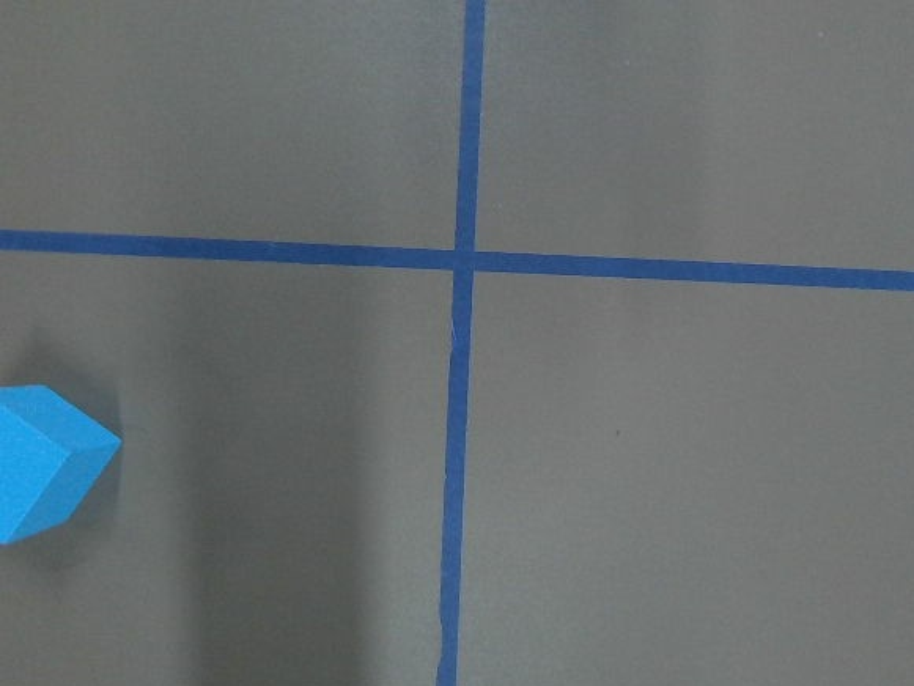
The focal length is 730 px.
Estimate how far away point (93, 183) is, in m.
0.361
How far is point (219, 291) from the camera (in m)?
0.365
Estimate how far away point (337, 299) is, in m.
0.367
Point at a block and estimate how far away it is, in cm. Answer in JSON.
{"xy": [54, 449], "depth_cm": 31.4}
